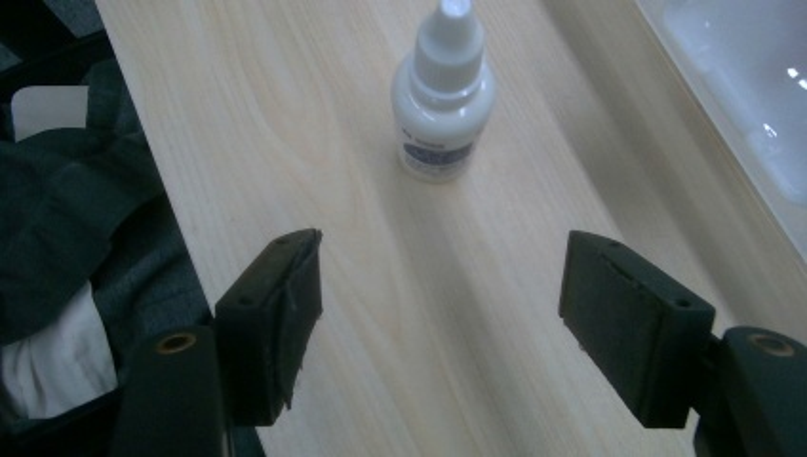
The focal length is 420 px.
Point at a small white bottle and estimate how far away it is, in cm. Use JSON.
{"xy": [444, 82], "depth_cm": 10.4}
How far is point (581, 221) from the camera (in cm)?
16.1
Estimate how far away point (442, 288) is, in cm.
15.8
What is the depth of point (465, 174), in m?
0.165
